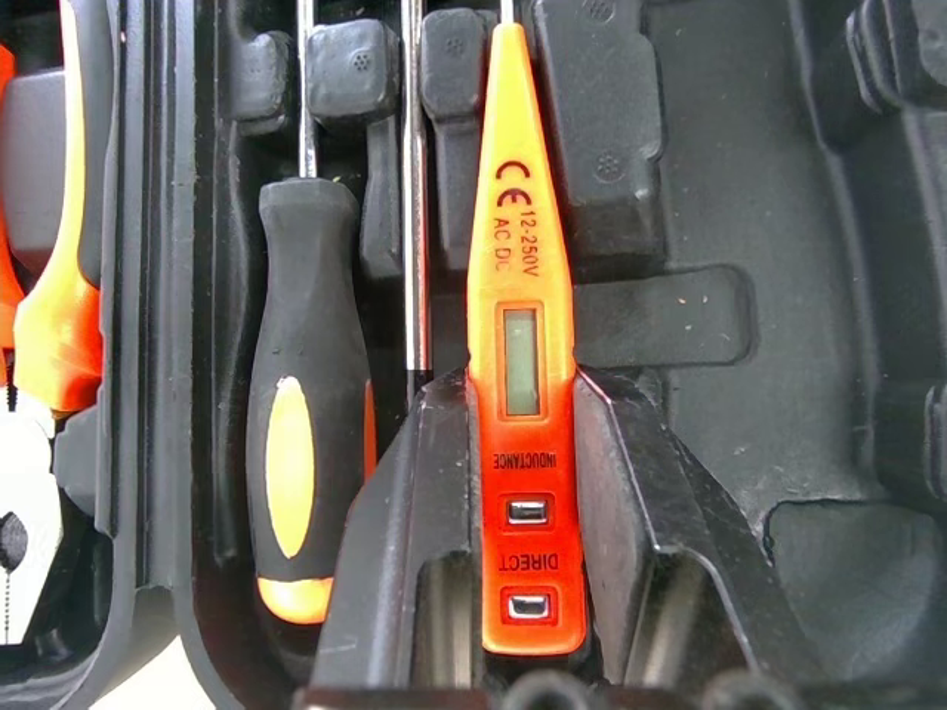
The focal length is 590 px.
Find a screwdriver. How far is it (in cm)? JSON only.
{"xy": [311, 425], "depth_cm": 10.9}
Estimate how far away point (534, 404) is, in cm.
9.1
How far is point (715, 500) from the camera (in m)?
0.065
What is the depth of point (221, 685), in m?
0.105
